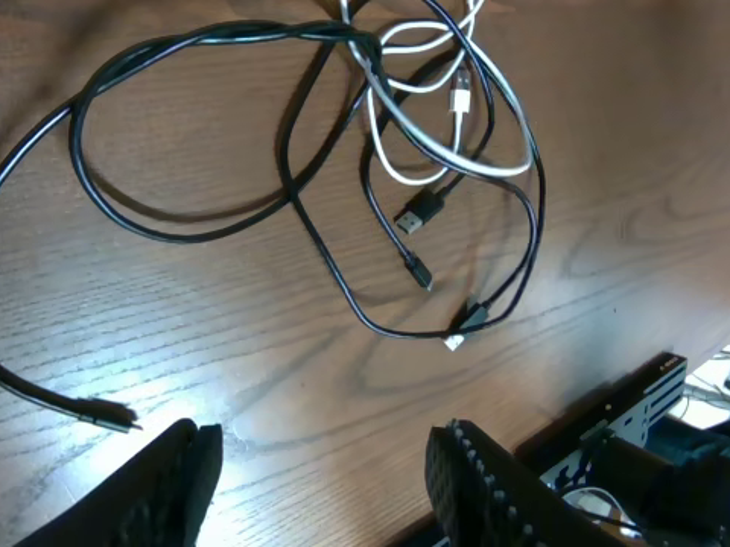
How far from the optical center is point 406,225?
1.075ft

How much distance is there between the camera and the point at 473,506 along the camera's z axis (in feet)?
0.272

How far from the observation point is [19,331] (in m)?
0.209

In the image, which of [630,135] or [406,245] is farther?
[630,135]

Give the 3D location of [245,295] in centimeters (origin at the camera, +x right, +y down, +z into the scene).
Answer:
(-6.7, 1.2, 27.3)

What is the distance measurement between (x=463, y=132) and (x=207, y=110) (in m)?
0.180

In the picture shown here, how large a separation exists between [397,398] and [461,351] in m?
0.068

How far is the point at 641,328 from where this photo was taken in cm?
57.6

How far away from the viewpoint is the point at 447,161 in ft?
1.083

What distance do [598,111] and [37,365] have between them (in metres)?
0.448

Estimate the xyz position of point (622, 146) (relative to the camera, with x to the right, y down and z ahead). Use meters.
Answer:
(0.234, -0.116, 0.468)

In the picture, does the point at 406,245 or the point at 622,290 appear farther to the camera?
the point at 622,290

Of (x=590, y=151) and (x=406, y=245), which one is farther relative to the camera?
(x=590, y=151)

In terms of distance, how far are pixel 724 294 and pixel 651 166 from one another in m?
0.311

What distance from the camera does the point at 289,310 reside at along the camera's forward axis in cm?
29.3

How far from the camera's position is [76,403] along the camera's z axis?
0.230m

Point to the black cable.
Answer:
[184, 233]

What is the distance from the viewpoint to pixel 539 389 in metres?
0.479
